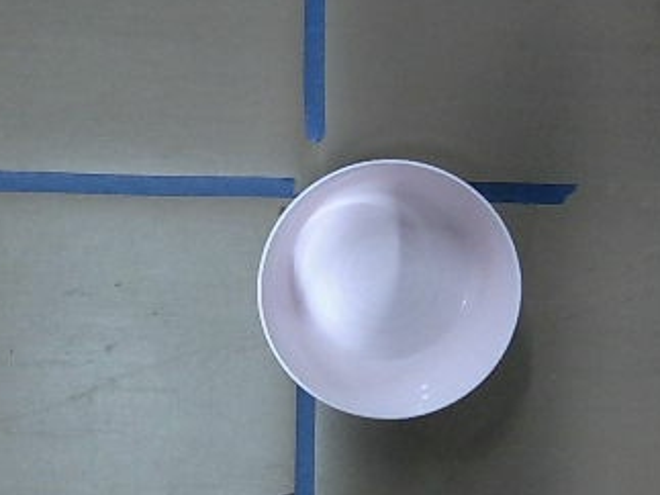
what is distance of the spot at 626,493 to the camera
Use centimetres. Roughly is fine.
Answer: The camera is 49 cm from the spot at 626,493.
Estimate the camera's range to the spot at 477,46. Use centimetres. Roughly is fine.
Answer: The depth is 46 cm.
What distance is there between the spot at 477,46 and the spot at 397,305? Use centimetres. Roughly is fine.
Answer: About 13 cm.
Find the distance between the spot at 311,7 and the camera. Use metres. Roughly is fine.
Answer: 0.45 m.
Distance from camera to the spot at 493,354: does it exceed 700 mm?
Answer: no
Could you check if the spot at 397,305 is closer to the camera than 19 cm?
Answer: no
